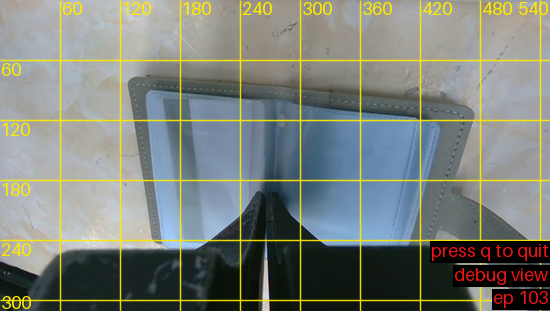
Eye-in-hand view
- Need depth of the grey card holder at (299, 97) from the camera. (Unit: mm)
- 130 millimeters
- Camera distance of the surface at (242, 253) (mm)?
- 71 millimeters
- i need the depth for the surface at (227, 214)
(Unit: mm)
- 161 millimeters
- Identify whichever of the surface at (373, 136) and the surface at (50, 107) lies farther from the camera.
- the surface at (50, 107)
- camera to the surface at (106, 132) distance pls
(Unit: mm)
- 163 millimeters
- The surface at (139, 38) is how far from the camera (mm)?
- 139 millimeters
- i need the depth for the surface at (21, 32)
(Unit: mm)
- 150 millimeters
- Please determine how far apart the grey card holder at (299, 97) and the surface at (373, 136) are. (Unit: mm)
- 38 millimeters
